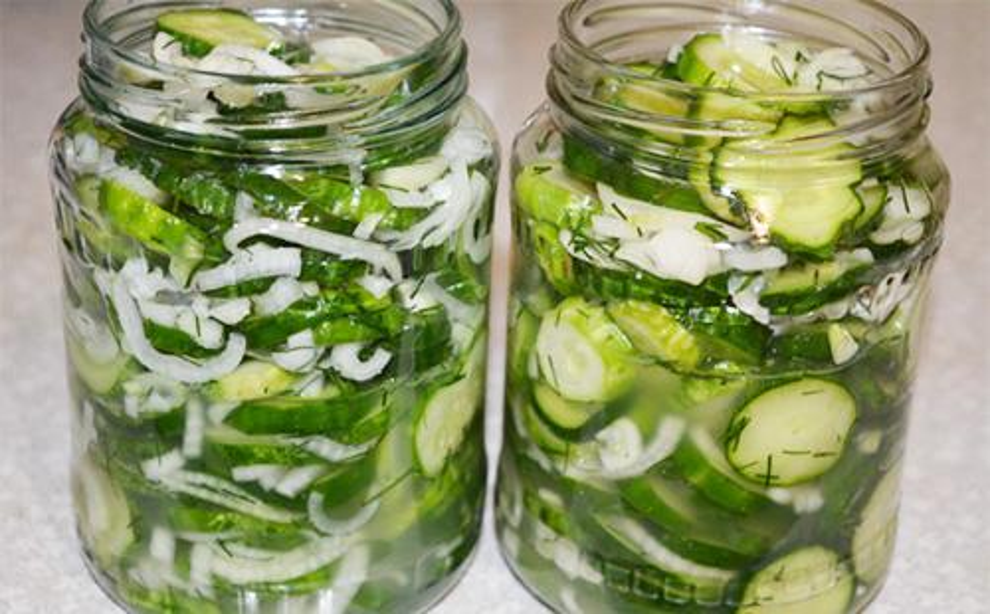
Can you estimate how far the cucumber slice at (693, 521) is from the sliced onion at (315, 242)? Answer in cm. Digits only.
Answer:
11.3
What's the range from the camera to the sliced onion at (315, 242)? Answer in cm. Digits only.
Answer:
57.6
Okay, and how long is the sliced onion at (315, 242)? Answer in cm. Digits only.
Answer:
3.7
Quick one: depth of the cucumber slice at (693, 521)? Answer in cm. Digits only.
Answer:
61.2
